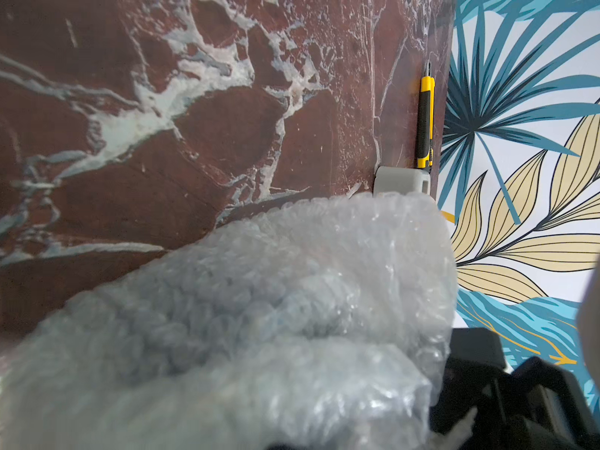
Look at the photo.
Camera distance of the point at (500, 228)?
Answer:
53.8 centimeters.
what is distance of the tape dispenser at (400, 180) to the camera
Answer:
28.6 centimeters.
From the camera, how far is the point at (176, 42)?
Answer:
11.9 centimeters.
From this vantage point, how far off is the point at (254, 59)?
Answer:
15.4 centimeters.
